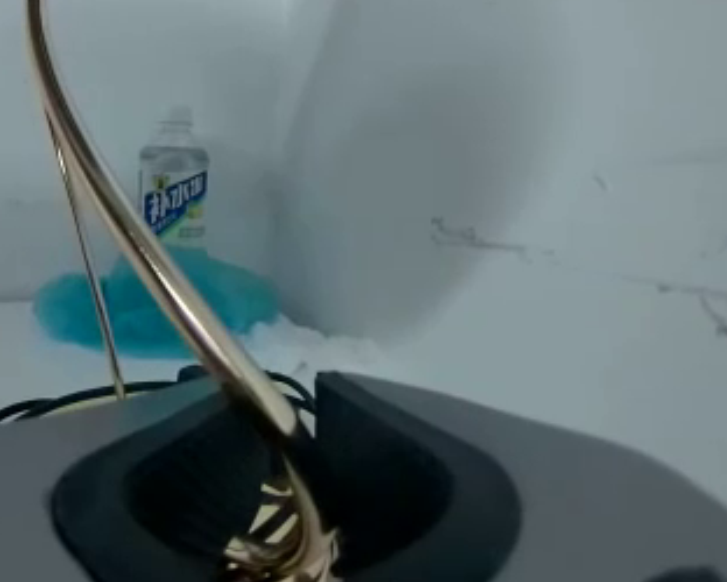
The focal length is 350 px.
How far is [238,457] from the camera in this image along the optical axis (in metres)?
0.092

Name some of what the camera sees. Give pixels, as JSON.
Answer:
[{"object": "blue cloth", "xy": [122, 308]}, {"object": "small water bottle", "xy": [171, 189]}, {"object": "thin curved gold stem", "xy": [113, 192]}, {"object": "black cable", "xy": [38, 413]}]

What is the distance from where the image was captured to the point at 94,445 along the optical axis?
0.195 ft

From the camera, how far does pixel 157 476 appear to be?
63mm

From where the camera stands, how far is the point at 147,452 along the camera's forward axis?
0.207ft
